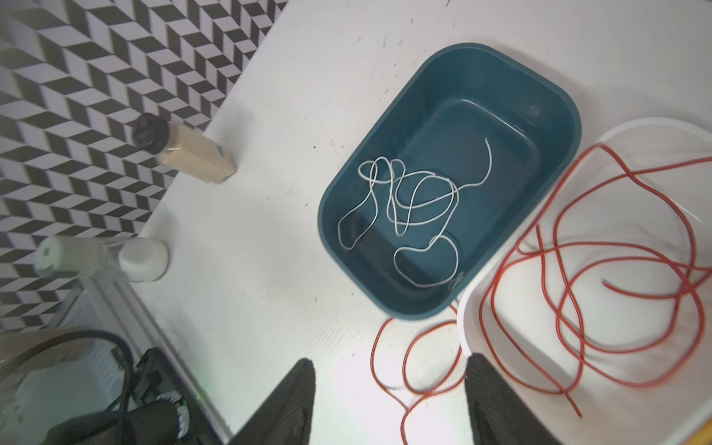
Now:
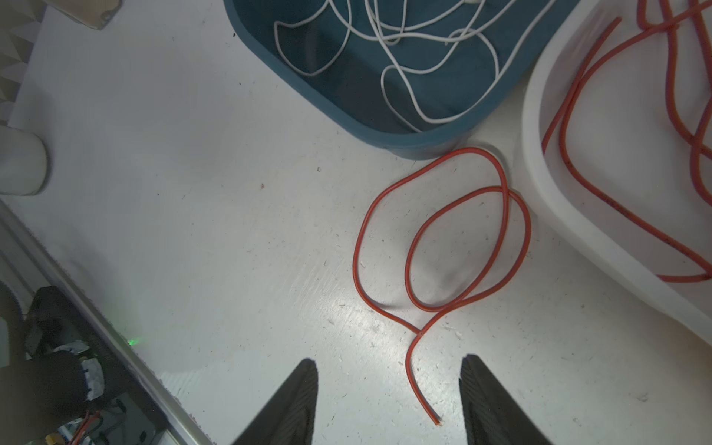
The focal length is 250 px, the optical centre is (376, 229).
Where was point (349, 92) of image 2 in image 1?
[374, 249]
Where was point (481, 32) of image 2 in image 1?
[447, 237]
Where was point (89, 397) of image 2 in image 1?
[179, 435]
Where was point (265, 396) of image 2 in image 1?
hidden
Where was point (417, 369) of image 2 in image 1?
[407, 431]
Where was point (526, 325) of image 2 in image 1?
hidden
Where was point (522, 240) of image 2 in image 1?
hidden
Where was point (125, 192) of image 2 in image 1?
[217, 285]
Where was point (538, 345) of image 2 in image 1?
hidden
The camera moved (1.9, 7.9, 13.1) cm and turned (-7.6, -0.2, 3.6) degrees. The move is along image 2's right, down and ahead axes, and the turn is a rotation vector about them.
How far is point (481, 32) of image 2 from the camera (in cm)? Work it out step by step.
Same point in image 1: (447, 237)
Lens distortion: small, but non-square pixels can throw off triangulation
Depth by eye ≈ 16.0 cm
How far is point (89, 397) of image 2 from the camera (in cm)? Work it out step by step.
Same point in image 1: (179, 435)
Lens distortion: small, but non-square pixels can throw off triangulation
Depth by eye ≈ 21.8 cm
